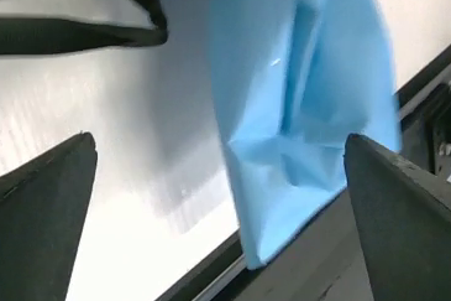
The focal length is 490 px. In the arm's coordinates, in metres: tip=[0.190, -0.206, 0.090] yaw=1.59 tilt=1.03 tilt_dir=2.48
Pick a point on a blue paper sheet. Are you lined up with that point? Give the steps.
Blue paper sheet: pixel (302, 77)
Where the gripper would land, going straight down: (87, 110)
Gap right in the image ≈ 0.058 m
Gap up in the image ≈ 0.015 m
Image right, in the arm's axes = (cos(yaw), sin(yaw)) = (cos(1.59), sin(1.59)) = (-0.019, 1.000)
Image up, in the arm's axes = (-sin(yaw), cos(yaw)) = (-1.000, -0.019)
Move = gap right * image right + gap up * image up = 0.058 * (-0.019, 1.000) + 0.015 * (-1.000, -0.019) = (-0.016, 0.058) m
Target = tip + move = (0.190, -0.206) + (-0.016, 0.058) = (0.174, -0.148) m
Length of the move = sqrt((-0.016)^2 + 0.058^2) = 0.060 m
Lined up (within 0.02 m)? 0.060 >= 0.02, so no
